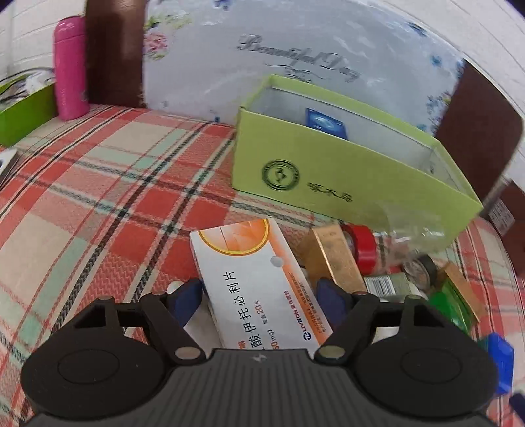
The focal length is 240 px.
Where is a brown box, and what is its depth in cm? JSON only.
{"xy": [325, 254], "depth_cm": 15.9}
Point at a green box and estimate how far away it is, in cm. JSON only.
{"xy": [389, 163], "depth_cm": 18.5}
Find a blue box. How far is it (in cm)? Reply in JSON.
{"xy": [318, 120], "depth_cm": 27.5}
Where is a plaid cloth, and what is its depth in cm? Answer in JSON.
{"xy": [104, 196], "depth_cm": 20.6}
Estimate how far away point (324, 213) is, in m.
0.245
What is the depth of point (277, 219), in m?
0.230
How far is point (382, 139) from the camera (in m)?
0.314
